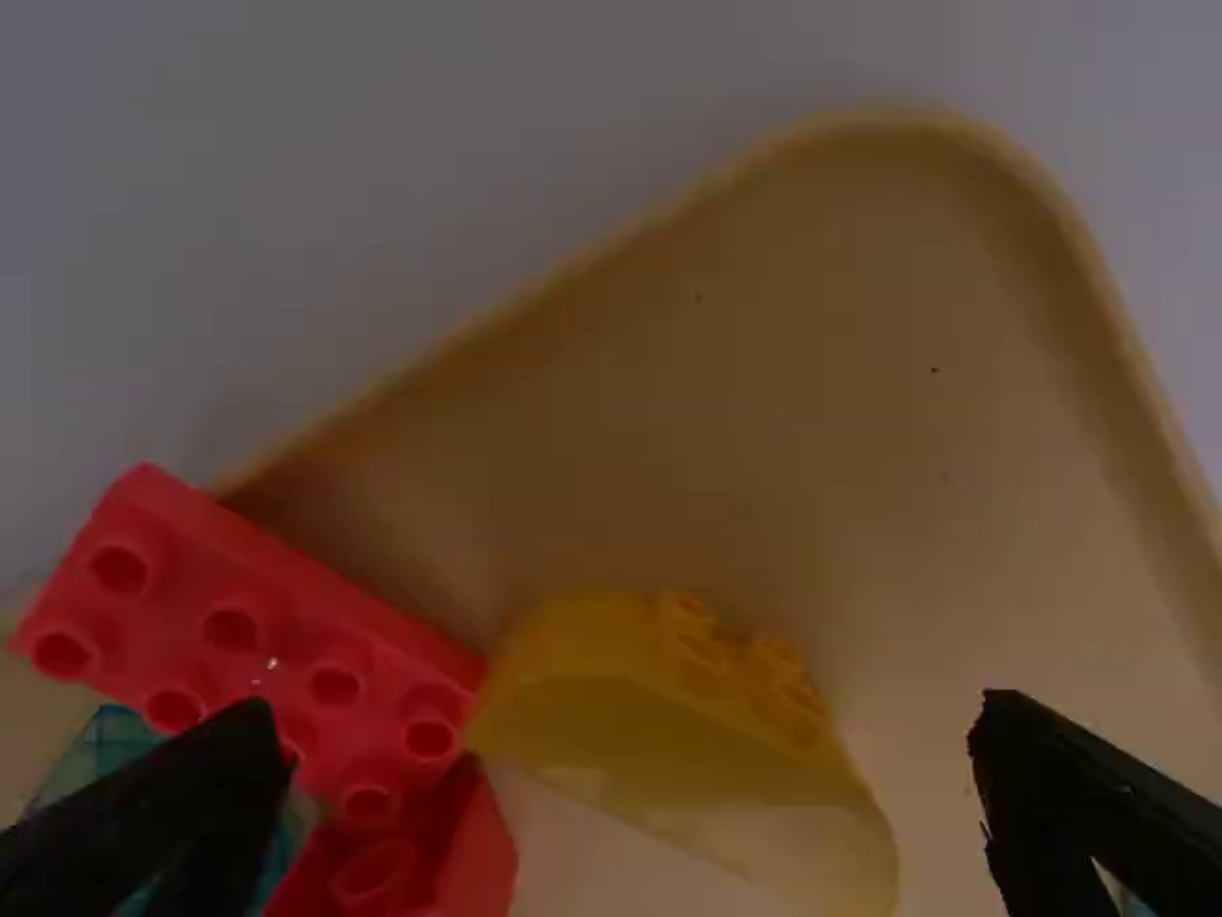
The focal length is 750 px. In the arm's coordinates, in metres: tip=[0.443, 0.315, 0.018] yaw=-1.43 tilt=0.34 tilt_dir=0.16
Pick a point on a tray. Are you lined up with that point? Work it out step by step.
Tray: pixel (804, 383)
Spot straight below the gripper: (631, 720)
Error right in the image ≈ 0.028 m
Error up in the image ≈ 0.043 m
Image right, in the arm's axes = (cos(yaw), sin(yaw)) = (cos(-1.43), sin(-1.43)) = (0.140, -0.990)
Image up, in the arm's axes = (-sin(yaw), cos(yaw)) = (0.990, 0.140)
Move = error right · image right + error up · image up = 0.028 · (0.140, -0.990) + 0.043 · (0.990, 0.140) = (0.046, -0.022) m
New position = tip + move = (0.443, 0.315) + (0.046, -0.022) = (0.489, 0.293) m
Length of the move = √(0.046² + (-0.022)²) = 0.051 m
Lined up (within 0.02 m)? 0.051 ≥ 0.02, so no
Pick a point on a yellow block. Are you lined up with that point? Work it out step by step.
Yellow block: pixel (669, 717)
Spot straight below the gripper: (631, 720)
Error right in the image ≈ 0.005 m
Error up in the image ≈ 0.000 m
Image right, in the arm's axes = (cos(yaw), sin(yaw)) = (cos(-1.43), sin(-1.43)) = (0.140, -0.990)
Image up, in the arm's axes = (-sin(yaw), cos(yaw)) = (0.990, 0.140)
Move = error right · image right + error up · image up = 0.005 · (0.140, -0.990) + 0.000 · (0.990, 0.140) = (0.001, -0.005) m
New position = tip + move = (0.443, 0.315) + (0.001, -0.005) = (0.444, 0.310) m
Length of the move = √(0.001² + (-0.005)²) = 0.005 m
Lined up (within 0.02 m)? 0.005 < 0.02, so yes
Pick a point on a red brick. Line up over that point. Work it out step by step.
Red brick: pixel (249, 623)
Spot straight below the gripper: (631, 720)
Error right in the image ≈ -0.055 m
Error up in the image ≈ 0.010 m
Image right, in the arm's axes = (cos(yaw), sin(yaw)) = (cos(-1.43), sin(-1.43)) = (0.140, -0.990)
Image up, in the arm's axes = (-sin(yaw), cos(yaw)) = (0.990, 0.140)
Move = error right · image right + error up · image up = -0.055 · (0.140, -0.990) + 0.010 · (0.990, 0.140) = (0.002, 0.056) m
New position = tip + move = (0.443, 0.315) + (0.002, 0.056) = (0.445, 0.371) m
Length of the move = √(0.002² + 0.056²) = 0.056 m
Lined up before the move (within 0.02 m)? 0.056 ≥ 0.02, so no
